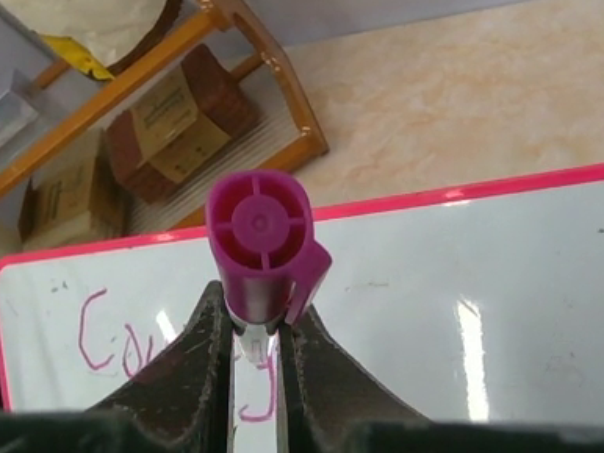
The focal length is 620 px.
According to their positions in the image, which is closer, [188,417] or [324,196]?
[188,417]

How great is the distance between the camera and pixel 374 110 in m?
0.560

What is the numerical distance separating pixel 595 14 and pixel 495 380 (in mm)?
367

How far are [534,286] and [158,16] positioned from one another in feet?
1.302

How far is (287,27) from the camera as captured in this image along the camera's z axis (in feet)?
2.251

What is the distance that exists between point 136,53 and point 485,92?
0.290 metres

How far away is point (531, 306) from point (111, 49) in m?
0.403

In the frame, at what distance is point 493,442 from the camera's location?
0.115 ft

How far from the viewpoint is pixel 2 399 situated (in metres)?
0.391

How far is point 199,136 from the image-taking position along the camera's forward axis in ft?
1.958

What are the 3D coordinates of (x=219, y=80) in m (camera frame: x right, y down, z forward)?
(-0.080, -0.142, 0.591)

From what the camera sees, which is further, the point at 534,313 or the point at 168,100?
the point at 168,100

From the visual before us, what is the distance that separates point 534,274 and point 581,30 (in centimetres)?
33.7

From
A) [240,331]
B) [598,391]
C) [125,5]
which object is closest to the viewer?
[240,331]

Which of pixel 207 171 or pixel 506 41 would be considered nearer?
pixel 506 41

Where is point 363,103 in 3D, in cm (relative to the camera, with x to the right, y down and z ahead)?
(5.7, -11.5, 57.2)

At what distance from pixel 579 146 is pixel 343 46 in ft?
0.931

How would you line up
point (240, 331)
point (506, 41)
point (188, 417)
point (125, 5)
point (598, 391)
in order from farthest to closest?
point (506, 41) → point (125, 5) → point (598, 391) → point (240, 331) → point (188, 417)

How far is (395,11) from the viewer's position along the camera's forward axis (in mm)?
610

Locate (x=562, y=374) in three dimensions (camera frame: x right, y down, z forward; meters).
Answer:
(0.091, 0.051, 0.218)

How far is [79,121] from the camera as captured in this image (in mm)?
521

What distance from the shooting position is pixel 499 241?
226 mm

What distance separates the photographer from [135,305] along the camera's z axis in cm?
32.3
